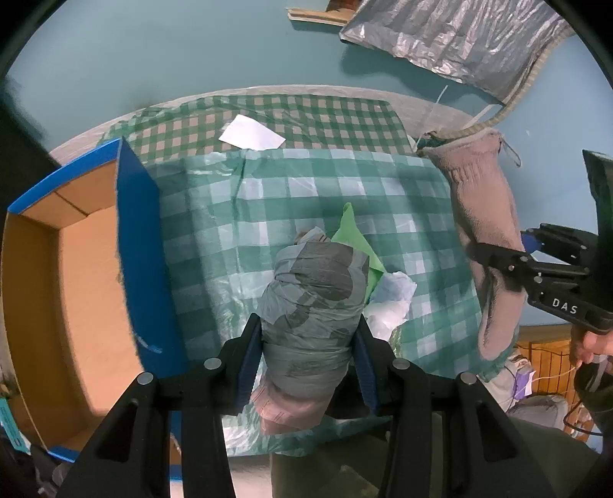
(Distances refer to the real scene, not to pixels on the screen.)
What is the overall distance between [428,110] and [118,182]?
4.103ft

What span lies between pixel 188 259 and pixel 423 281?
306 mm

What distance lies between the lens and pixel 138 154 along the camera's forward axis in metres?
0.585

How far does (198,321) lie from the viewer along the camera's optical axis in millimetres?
234

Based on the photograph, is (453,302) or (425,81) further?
(425,81)

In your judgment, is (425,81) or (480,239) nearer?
(480,239)

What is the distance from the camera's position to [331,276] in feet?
0.318

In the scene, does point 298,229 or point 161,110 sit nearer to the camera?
point 298,229

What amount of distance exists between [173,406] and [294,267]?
0.250ft

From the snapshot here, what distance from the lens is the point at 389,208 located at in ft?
1.028

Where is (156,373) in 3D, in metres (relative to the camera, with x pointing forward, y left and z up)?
(0.131, 0.108, -0.085)

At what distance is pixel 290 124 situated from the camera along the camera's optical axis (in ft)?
2.260

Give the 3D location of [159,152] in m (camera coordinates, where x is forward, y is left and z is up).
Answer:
(0.605, 0.479, 0.345)

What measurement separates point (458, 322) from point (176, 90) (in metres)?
0.971

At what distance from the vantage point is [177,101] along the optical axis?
0.591 meters

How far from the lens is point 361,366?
8.8cm

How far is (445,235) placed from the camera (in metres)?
0.327

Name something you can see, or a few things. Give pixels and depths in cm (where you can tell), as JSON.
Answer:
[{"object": "green cloth", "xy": [354, 237], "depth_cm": 27.1}, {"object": "checked tablecloth", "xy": [299, 199], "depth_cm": 28.8}, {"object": "blue cardboard box", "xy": [76, 291]}, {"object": "grey rolled cloth", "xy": [312, 294], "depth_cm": 9.6}]
